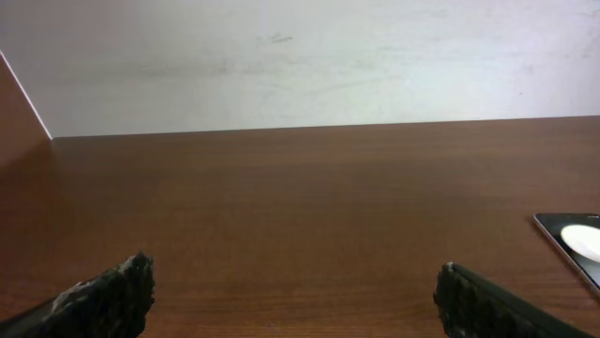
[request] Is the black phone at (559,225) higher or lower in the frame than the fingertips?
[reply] The black phone at (559,225) is higher in the frame.
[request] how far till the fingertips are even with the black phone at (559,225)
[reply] 0.207 m along the approach axis.
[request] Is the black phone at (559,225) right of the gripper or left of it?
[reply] Pretty sure it's right.
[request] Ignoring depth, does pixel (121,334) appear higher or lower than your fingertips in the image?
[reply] Pixel (121,334) is lower in the image.
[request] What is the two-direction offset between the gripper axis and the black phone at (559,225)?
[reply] It's 0.292 m to the right and 0.134 m down in the gripper's frame.
